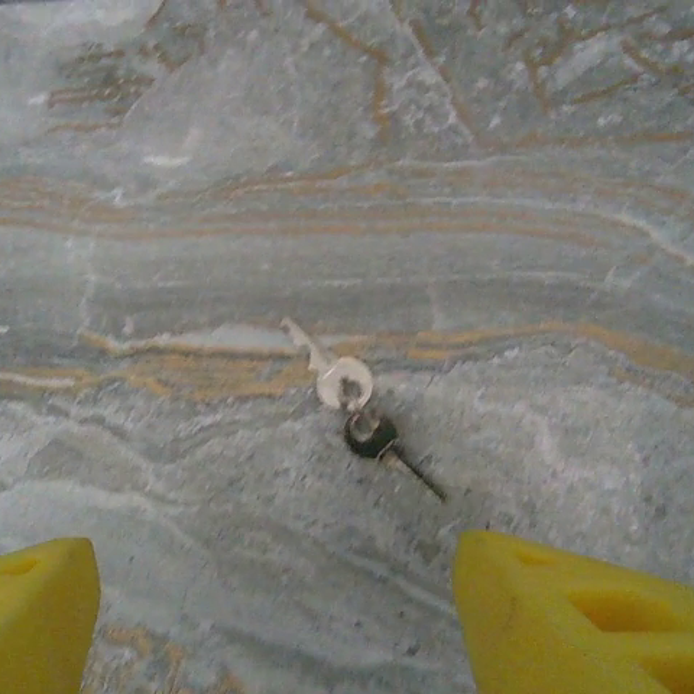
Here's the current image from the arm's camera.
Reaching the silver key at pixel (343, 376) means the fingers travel 1.8 centimeters to the right, 0.3 centimeters up and 5.9 centimeters forward.
